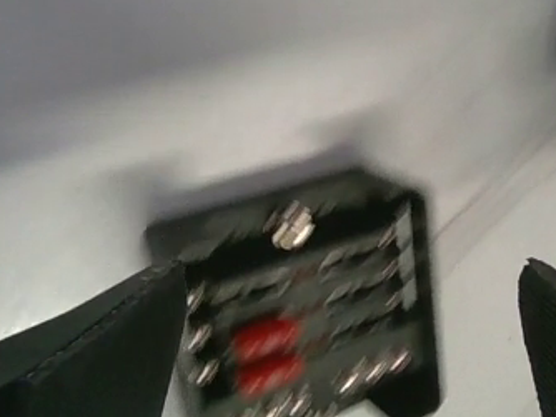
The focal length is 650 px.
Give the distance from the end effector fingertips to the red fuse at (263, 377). About 2.5 inches.
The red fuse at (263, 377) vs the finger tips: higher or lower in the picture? Lower.
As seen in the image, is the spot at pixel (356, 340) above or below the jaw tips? Below.
